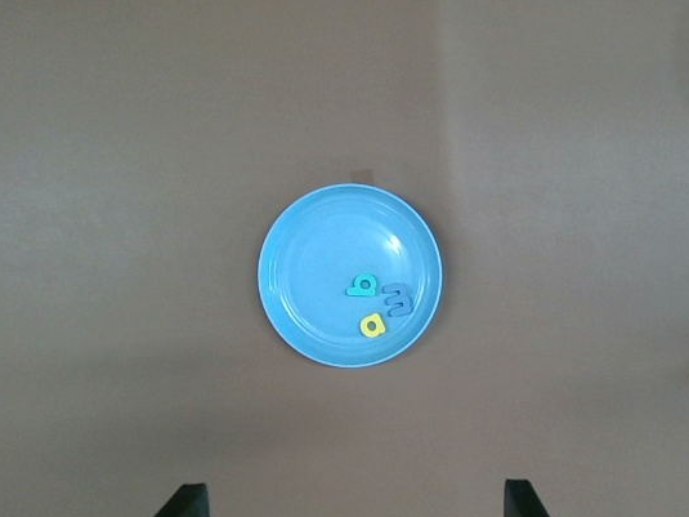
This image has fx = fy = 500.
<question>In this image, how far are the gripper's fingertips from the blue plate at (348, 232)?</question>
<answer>The fingertips are 16.3 inches from the blue plate at (348, 232).</answer>
